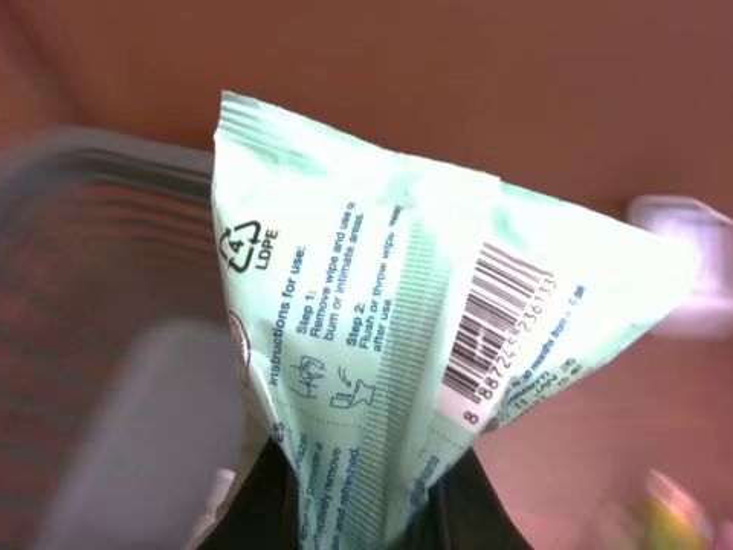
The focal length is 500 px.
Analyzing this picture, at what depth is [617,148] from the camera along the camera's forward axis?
0.467 m

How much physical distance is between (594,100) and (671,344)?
0.856ft

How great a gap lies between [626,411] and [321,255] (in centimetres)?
49.4

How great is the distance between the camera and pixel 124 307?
438 mm

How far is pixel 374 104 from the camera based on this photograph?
0.462 m

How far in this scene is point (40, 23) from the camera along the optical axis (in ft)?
1.408

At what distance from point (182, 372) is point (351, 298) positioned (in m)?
0.447

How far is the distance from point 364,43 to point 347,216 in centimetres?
38.0

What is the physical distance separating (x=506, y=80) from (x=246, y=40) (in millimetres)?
224

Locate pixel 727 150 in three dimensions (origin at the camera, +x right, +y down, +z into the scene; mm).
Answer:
(324, -112, 450)

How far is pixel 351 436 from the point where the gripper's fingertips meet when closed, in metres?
0.028

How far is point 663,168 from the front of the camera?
0.479 m

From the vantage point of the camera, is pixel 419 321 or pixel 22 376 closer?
pixel 419 321

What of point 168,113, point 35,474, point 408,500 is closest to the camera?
point 408,500

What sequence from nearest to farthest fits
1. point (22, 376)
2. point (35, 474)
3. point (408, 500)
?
point (408, 500), point (22, 376), point (35, 474)

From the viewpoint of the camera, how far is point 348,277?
2.83 inches

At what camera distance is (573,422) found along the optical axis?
1.536 ft

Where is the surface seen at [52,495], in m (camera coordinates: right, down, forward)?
(-0.264, 0.186, 0.406)

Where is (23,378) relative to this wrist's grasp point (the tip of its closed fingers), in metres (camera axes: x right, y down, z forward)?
(-0.252, 0.043, 0.264)

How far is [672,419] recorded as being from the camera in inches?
18.58

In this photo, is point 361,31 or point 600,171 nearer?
point 361,31

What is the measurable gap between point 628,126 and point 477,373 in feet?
1.498

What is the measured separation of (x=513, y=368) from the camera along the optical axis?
0.226 ft

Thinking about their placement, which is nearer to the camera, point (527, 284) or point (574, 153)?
point (527, 284)

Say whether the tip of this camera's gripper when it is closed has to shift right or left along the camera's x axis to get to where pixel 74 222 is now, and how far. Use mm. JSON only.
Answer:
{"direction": "left", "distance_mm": 215}

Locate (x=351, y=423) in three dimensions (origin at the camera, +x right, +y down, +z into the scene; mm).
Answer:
(-2, 21, 70)

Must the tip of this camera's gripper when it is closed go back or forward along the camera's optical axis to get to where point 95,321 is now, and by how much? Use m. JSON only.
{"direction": "forward", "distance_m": 0.320}
